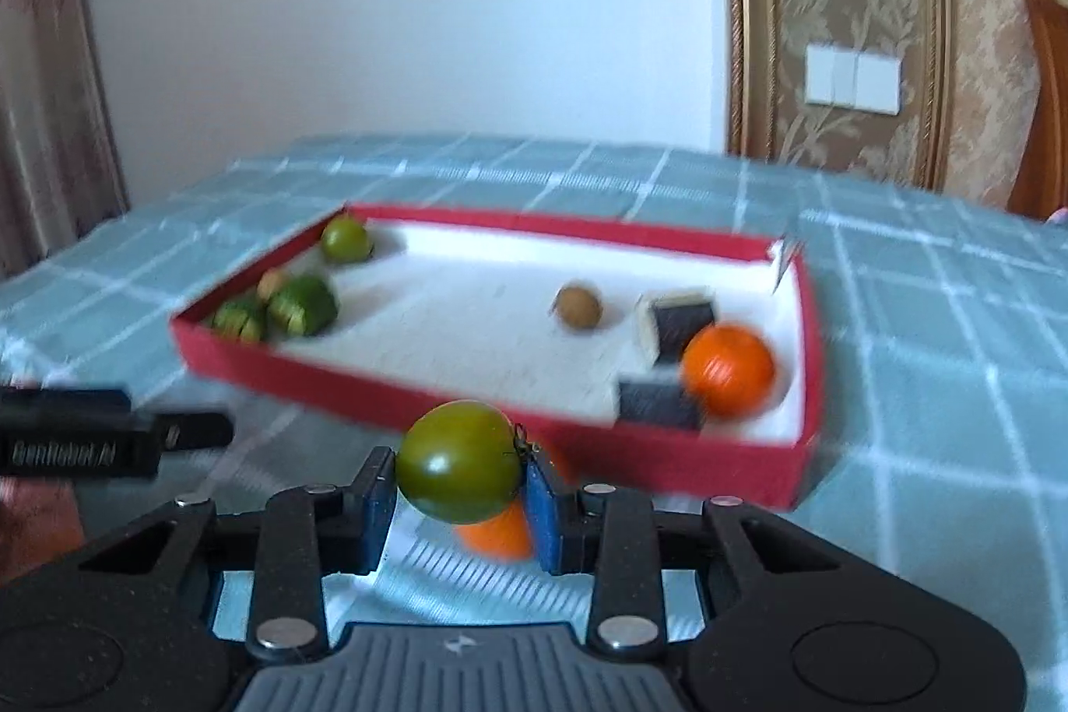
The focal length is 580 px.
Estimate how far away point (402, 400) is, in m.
0.231
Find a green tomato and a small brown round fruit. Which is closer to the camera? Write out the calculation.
Green tomato: pixel (457, 465), depth ≈ 12.9 cm
Small brown round fruit: pixel (578, 304), depth ≈ 29.8 cm
Depths: 12.9 < 29.8
Closer to the camera: green tomato
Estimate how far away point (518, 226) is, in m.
0.380
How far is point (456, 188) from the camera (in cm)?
54.8
